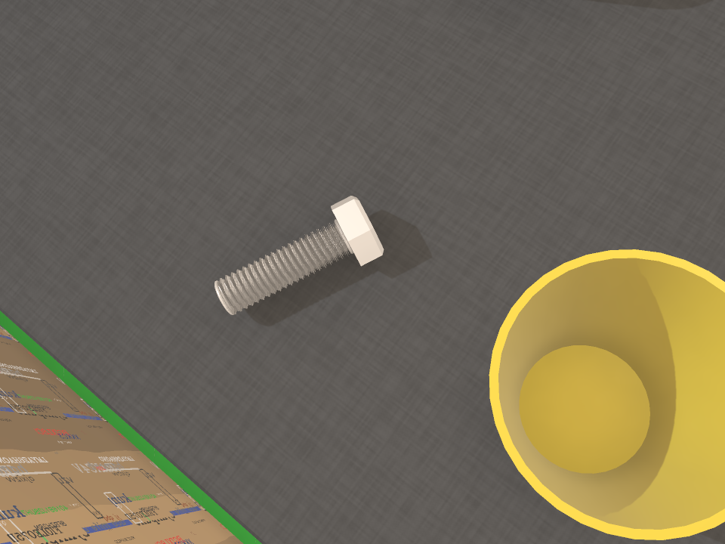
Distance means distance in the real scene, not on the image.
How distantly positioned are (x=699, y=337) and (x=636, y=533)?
0.08 metres

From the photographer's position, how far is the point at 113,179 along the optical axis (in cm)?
38.7

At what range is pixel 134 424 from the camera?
34.8cm

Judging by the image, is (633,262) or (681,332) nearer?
(633,262)

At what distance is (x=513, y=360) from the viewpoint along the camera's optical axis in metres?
0.26

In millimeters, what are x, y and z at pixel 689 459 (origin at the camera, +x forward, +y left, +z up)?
(254, -122, -70)

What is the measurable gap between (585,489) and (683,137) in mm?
188

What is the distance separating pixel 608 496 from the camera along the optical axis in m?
0.26

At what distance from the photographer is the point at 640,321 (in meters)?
0.27

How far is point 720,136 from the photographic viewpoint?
341 mm

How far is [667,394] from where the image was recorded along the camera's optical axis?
0.29m

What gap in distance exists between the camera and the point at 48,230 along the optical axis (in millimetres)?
384

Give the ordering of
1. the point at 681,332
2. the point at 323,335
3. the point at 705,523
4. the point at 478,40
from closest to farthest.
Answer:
the point at 705,523 → the point at 681,332 → the point at 323,335 → the point at 478,40

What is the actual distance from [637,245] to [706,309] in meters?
0.10

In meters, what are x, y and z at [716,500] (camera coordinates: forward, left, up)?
(0.213, -0.111, -0.072)

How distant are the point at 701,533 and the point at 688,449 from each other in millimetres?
64
